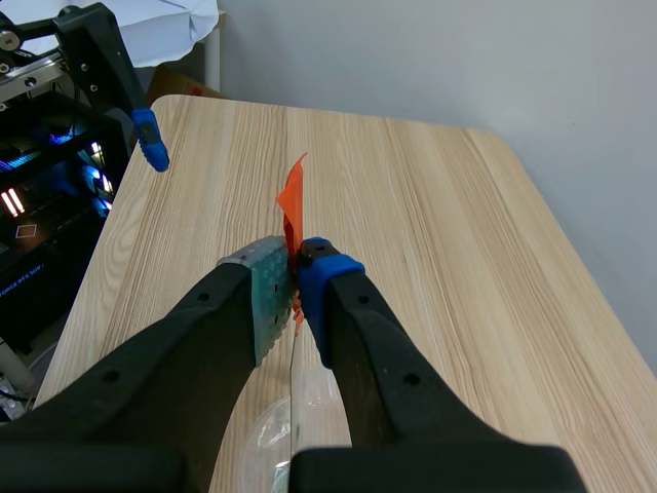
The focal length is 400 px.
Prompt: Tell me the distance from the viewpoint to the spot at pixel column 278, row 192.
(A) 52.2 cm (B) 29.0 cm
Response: (A) 52.2 cm

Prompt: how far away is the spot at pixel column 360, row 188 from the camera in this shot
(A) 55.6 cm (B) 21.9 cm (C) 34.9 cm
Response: (A) 55.6 cm

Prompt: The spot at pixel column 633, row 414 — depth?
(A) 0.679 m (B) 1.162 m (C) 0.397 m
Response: (C) 0.397 m

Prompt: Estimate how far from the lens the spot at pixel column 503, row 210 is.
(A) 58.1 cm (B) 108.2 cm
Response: (A) 58.1 cm

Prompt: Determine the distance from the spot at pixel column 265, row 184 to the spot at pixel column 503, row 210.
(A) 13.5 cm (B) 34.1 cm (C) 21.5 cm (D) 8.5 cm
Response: (B) 34.1 cm

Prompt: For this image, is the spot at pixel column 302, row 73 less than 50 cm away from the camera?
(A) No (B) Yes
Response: (A) No

